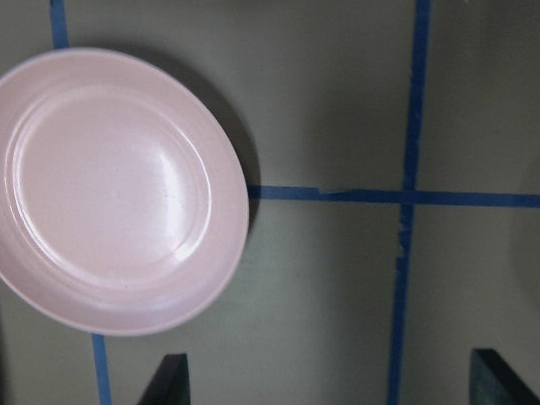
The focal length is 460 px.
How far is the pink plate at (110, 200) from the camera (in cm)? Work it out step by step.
Actual span ≈ 22.3 cm
Edges: (109, 51), (109, 334)
Apparent span = 334 - 51 = 283 px
Distance = focal length * actual span / apparent span = 460 * 22.3 / 283 = 36.2 cm
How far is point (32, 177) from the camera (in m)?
0.367
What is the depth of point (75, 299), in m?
0.386
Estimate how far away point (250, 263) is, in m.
0.390
